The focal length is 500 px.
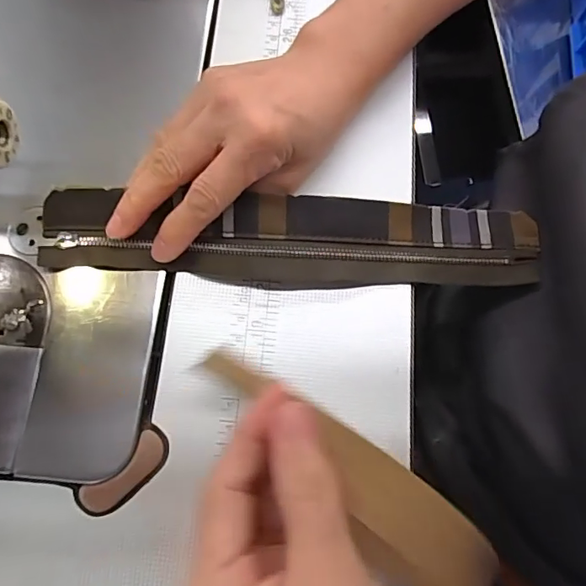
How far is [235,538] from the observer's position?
0.163 m

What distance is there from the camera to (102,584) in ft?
0.717

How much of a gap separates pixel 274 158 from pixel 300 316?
79 mm

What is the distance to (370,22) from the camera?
0.248 metres

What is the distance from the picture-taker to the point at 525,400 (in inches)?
10.62

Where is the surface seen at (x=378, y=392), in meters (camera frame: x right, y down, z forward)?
(0.040, 0.046, 0.242)

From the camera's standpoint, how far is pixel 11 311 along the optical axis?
0.245 metres

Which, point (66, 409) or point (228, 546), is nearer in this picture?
point (228, 546)

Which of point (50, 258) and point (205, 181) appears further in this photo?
point (50, 258)

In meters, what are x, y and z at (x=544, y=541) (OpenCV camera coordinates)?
(0.155, 0.153, 0.327)

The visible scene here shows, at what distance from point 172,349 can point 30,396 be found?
6.8 cm

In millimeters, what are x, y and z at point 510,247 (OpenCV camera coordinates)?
(114, -25, 265)

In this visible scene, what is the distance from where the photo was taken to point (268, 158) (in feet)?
0.716

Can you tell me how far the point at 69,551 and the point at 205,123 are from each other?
0.194m

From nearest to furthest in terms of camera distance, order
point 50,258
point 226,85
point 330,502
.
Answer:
point 330,502
point 226,85
point 50,258

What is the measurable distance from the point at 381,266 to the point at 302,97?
0.091 metres

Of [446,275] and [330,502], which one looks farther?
[446,275]

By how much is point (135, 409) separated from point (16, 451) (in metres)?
0.055

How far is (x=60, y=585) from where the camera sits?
218 mm

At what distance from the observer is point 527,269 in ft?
0.858

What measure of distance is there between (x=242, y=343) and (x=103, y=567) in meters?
0.110

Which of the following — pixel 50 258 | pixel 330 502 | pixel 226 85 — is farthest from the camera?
pixel 50 258

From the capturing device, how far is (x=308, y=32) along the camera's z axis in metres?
0.251
